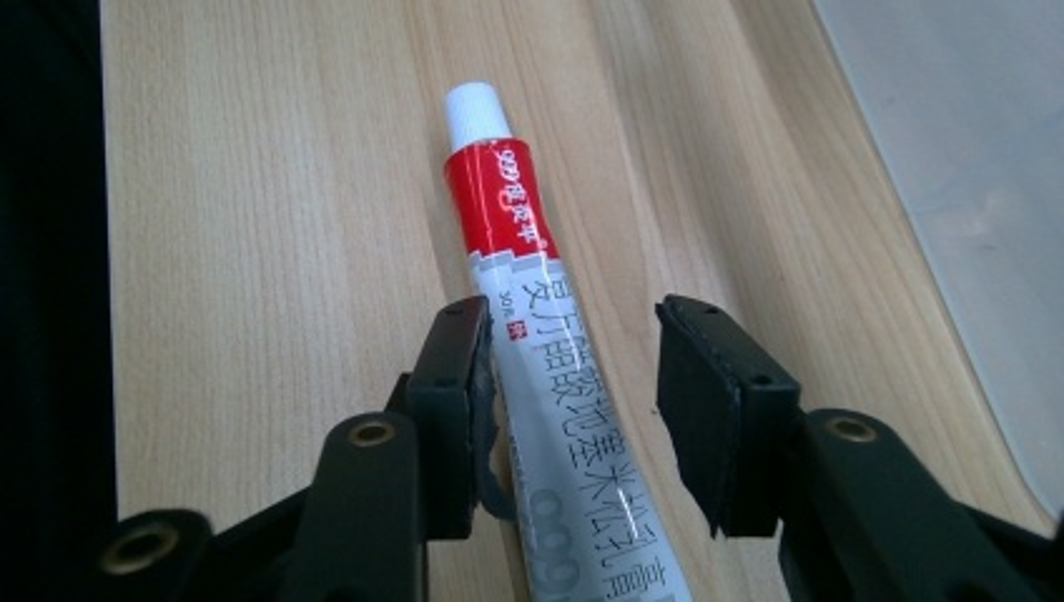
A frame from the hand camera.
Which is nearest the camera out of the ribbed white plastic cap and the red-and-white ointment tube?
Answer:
The red-and-white ointment tube
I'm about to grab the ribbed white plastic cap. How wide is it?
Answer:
Roughly 1.3 centimeters
